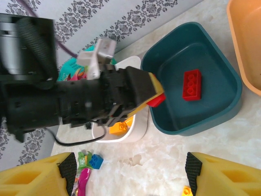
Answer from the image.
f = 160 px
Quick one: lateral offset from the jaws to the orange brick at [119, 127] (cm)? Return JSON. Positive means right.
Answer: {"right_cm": -2.9}
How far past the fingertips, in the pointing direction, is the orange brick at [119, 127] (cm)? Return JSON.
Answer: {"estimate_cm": 28.8}
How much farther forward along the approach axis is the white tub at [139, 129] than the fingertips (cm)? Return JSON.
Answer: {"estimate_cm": 23.6}
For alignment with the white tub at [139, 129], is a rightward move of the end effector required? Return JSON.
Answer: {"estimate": true}
